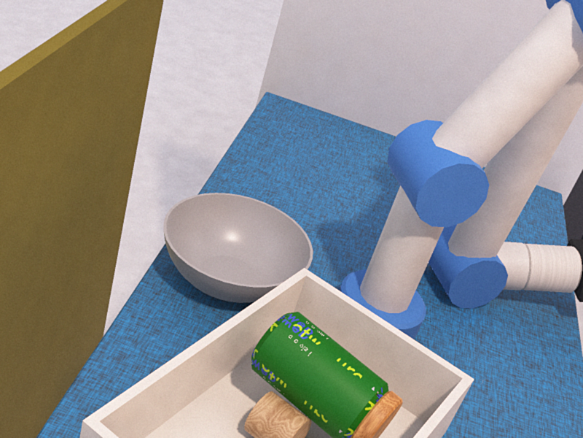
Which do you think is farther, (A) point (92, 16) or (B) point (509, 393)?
(A) point (92, 16)

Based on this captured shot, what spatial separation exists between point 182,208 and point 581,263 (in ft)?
1.574

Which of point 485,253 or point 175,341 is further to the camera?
point 485,253

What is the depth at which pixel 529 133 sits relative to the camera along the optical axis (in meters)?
0.816

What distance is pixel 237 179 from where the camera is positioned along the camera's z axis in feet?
3.552

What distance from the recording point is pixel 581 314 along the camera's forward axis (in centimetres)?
250.1

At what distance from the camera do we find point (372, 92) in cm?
128.9

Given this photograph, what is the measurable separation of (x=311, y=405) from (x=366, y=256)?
13.55 inches

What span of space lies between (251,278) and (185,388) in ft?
0.718

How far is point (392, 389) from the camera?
31.85 inches

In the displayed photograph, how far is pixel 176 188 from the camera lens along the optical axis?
97.78 inches

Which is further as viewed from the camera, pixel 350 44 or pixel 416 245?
pixel 350 44

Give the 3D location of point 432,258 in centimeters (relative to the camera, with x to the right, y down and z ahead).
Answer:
(17.1, 4.7, 98.9)

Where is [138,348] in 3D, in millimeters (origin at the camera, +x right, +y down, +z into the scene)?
(-147, 125, 785)

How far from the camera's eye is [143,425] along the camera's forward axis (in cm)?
68.1

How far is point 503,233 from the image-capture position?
2.999 ft

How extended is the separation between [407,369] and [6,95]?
50.8 cm

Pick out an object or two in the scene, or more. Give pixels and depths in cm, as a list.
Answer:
- cylinder (276,419): 70.1 cm
- jar (323,379): 69.4 cm
- bowl (235,245): 94.5 cm
